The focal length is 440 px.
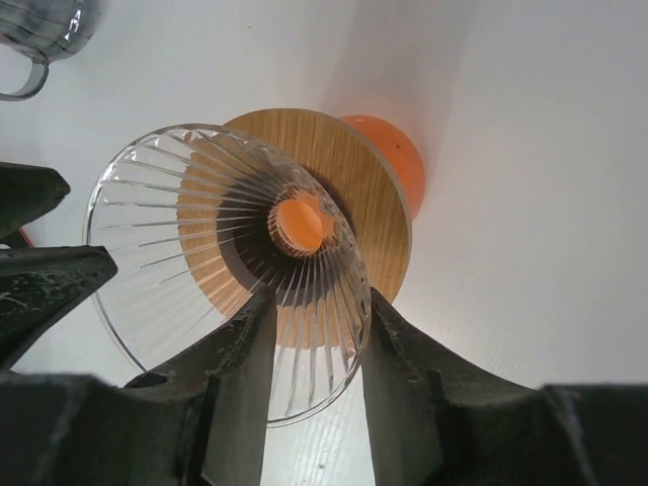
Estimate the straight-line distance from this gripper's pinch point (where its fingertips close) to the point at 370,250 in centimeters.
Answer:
2.7

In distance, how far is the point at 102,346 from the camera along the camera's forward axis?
43.3cm

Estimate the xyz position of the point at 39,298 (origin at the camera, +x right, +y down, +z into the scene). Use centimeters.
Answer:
(-8.1, 1.6, 12.4)

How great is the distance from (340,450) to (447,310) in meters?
0.168

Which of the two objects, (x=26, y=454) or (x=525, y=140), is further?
(x=525, y=140)

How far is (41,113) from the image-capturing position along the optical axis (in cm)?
36.8

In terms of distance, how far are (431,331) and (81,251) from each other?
254mm

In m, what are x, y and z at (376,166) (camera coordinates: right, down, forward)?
(0.018, -0.027, 0.154)

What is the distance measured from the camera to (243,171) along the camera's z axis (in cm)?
15.1

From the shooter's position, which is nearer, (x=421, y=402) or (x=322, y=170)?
(x=421, y=402)

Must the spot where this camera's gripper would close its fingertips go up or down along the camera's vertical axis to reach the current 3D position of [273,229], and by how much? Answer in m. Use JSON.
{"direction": "up", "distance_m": 0.022}

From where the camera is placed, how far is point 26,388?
3.3cm

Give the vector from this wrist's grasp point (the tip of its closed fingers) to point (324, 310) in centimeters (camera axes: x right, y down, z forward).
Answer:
(0.2, 0.8, 1.4)

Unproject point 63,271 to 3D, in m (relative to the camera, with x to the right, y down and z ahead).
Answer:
(-0.075, 0.008, 0.124)

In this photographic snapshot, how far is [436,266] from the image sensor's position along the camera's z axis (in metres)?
0.306

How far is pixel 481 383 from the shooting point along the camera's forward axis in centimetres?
7.0

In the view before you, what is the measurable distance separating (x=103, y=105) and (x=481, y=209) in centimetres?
29.9

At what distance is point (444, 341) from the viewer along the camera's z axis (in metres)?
0.321

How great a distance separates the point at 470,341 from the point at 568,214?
11.0cm

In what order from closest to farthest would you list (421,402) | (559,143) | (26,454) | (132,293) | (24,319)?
(26,454) < (421,402) < (24,319) < (132,293) < (559,143)

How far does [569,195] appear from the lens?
267 mm

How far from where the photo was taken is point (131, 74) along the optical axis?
13.02 inches

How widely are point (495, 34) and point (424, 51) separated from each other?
1.61 inches

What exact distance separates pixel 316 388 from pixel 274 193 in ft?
0.238

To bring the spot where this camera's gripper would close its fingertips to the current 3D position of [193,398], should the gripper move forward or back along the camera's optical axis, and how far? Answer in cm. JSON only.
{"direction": "back", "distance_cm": 9.1}

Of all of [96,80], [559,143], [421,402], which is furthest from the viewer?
[96,80]

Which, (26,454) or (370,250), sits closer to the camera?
(26,454)
